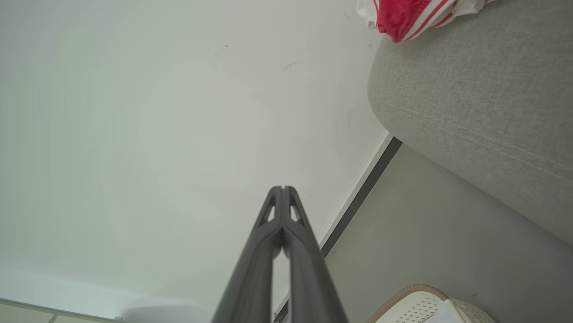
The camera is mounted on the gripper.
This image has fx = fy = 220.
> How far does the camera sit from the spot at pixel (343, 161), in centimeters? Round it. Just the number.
73
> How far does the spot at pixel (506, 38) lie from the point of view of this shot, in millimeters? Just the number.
158
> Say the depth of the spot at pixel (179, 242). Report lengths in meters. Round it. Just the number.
0.81
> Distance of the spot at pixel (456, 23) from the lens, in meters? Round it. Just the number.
0.20
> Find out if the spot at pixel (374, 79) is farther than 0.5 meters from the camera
no
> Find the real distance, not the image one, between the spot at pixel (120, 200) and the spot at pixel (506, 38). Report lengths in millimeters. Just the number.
913
